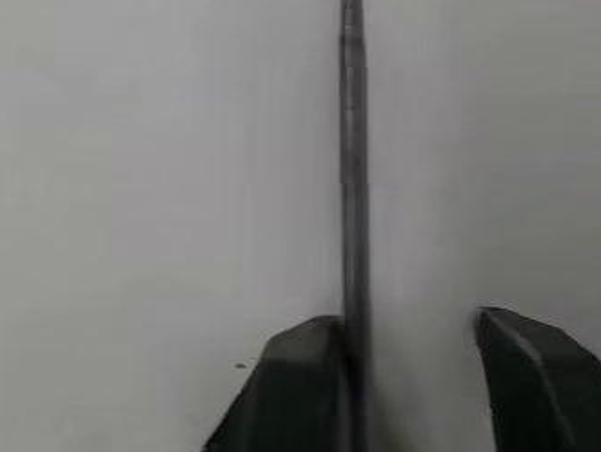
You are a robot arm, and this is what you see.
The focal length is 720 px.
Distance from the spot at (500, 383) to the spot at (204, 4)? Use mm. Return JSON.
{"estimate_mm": 62}
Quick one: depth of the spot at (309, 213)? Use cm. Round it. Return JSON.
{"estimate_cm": 10}
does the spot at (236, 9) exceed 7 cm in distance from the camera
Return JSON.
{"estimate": true}
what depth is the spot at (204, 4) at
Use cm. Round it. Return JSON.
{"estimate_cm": 10}
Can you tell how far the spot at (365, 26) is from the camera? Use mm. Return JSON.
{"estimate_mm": 96}
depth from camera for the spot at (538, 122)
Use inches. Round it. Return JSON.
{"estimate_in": 4}
